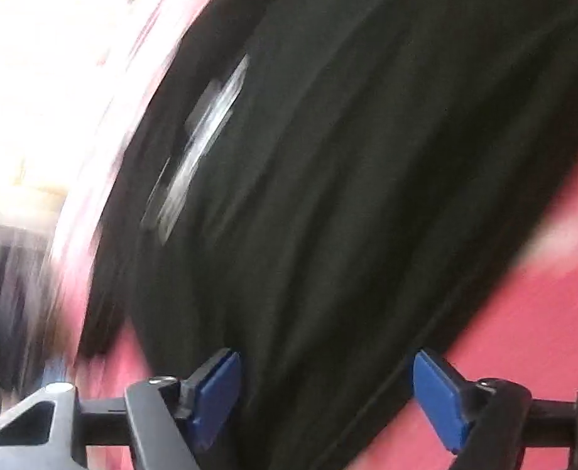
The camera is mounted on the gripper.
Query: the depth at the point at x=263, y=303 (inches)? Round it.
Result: 13 inches
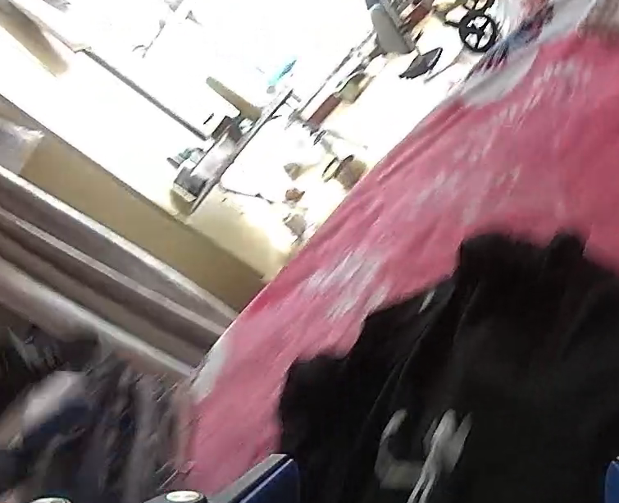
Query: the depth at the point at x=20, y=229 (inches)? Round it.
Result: 67 inches
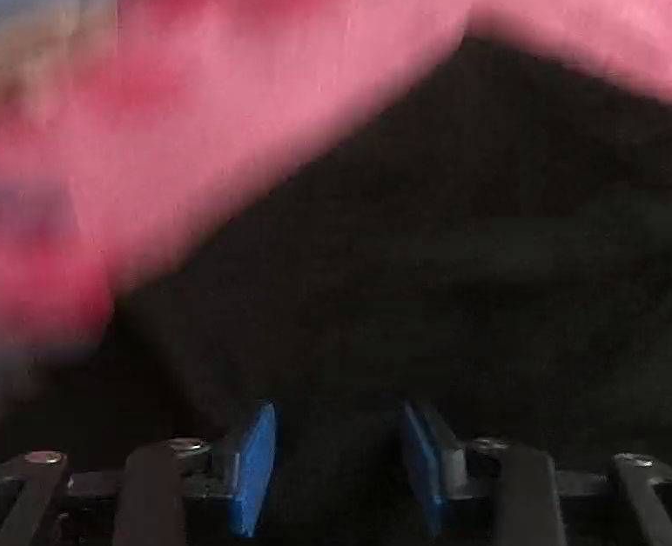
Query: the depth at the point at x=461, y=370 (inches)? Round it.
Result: 8 inches
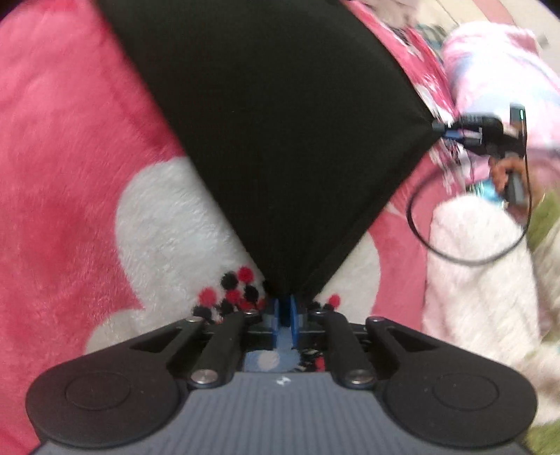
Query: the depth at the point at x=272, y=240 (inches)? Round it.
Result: 7 inches
